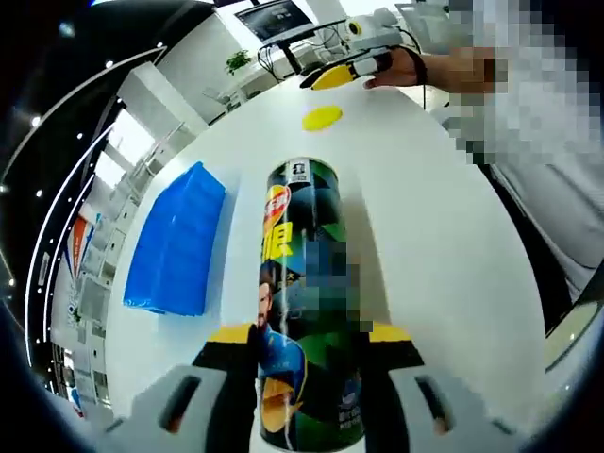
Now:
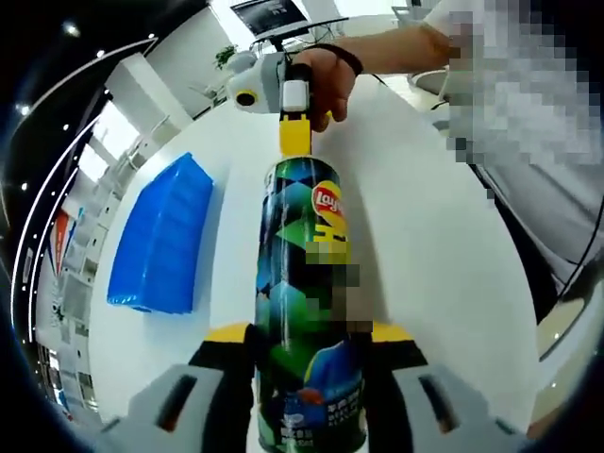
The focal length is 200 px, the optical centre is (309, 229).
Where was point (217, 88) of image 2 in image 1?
[230, 93]
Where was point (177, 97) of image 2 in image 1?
[191, 103]
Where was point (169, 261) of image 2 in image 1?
[182, 266]
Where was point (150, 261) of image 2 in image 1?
[163, 267]
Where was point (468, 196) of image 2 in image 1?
[475, 198]
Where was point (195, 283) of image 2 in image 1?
[208, 287]
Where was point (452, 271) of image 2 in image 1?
[456, 277]
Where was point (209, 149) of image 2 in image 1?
[221, 156]
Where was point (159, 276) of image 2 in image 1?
[172, 280]
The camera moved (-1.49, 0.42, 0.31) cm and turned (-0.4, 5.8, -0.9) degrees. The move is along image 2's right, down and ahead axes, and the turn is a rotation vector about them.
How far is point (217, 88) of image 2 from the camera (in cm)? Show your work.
In image 1: (230, 93)
Lens distortion: too large to triangulate
Estimated depth ≈ 160.6 cm
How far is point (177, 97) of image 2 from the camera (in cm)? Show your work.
In image 1: (191, 103)
Lens distortion: too large to triangulate
Estimated depth ≈ 302.7 cm
